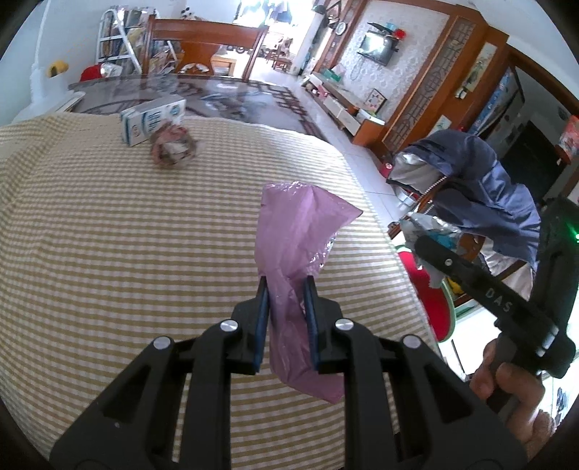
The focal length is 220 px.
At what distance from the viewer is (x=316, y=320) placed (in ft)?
0.273

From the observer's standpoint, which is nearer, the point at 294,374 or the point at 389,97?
the point at 294,374

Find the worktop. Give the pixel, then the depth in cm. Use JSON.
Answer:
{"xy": [109, 235], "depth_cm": 18.0}

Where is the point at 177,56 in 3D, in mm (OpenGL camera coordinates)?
(-392, 608, -543)

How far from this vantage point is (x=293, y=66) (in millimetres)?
3952

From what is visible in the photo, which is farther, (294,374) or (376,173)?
(376,173)

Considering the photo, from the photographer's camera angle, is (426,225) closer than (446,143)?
Yes

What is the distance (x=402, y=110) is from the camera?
2.112 meters

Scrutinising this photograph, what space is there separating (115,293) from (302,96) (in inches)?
143.25

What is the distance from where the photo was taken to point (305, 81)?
11.328 feet

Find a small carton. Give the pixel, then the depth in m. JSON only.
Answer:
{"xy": [152, 119], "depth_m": 0.269}

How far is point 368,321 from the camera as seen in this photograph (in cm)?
22.7

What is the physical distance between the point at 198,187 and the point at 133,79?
545mm

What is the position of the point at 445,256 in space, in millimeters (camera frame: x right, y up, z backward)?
(121, -22, -139)

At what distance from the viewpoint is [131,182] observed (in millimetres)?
229

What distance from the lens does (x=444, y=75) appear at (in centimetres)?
147.4

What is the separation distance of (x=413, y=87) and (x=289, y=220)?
9.095 ft

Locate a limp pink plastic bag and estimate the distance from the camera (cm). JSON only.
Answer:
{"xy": [295, 231], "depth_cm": 12.3}

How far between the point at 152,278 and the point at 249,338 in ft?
0.497

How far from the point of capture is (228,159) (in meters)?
0.316

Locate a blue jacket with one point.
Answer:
(481, 188)
